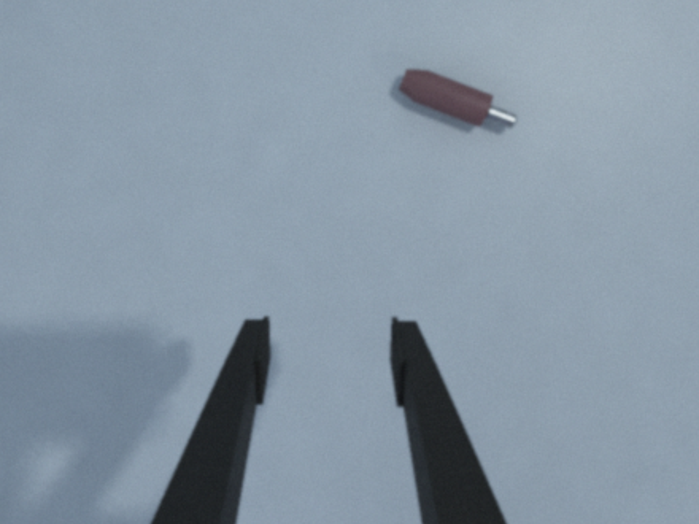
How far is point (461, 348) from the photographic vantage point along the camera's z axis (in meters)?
0.241

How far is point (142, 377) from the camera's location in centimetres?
24.2

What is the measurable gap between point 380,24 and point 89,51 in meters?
0.108

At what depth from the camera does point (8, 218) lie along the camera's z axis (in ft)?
0.775

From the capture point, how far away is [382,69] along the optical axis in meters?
0.231

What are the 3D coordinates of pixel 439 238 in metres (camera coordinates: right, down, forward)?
(0.033, -0.009, 0.237)

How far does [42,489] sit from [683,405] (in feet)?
0.797

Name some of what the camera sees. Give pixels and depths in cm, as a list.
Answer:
- plug [453, 99]: 22.0 cm

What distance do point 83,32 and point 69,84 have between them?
0.066 ft

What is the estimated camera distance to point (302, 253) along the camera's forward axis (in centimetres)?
23.8

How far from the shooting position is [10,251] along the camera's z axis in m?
0.237

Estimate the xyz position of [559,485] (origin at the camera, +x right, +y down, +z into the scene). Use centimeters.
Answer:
(7.7, 8.2, 24.7)

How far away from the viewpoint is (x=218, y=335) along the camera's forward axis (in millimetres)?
241

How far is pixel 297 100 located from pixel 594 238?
4.69 inches

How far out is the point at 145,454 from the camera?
24.5cm
